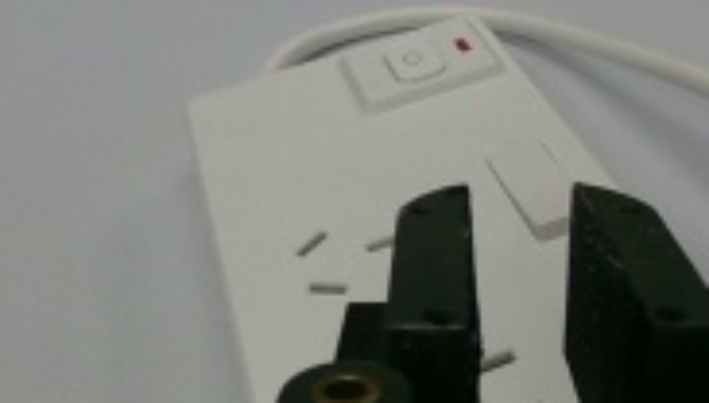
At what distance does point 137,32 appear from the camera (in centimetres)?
31.2

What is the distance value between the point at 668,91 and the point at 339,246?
0.115m

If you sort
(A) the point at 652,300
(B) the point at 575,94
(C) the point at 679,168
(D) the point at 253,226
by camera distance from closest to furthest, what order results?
(A) the point at 652,300 < (D) the point at 253,226 < (C) the point at 679,168 < (B) the point at 575,94

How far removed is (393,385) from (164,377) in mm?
134

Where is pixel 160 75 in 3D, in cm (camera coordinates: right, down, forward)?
(-6.3, -4.2, 28.7)

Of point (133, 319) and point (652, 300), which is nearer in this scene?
point (652, 300)

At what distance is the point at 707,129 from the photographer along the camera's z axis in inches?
8.59

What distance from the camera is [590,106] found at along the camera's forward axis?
234 mm

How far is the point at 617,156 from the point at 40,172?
167 mm

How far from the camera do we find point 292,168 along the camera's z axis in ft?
0.655

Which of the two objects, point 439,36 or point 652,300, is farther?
point 439,36

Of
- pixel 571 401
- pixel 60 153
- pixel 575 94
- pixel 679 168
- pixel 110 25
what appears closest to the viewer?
pixel 571 401

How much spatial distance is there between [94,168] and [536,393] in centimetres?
16.2

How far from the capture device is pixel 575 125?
0.752 ft

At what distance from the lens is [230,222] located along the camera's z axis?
191 millimetres

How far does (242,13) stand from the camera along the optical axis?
1.006 feet

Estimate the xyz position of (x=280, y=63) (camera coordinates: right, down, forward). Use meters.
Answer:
(-0.022, -0.042, 0.264)

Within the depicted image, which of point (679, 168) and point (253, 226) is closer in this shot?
point (253, 226)

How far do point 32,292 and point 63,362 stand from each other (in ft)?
0.092

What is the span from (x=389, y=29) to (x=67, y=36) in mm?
122

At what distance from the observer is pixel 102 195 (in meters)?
0.246

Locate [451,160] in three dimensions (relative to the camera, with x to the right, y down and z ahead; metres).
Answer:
(0.022, -0.009, 0.190)

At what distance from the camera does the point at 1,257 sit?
0.234 meters
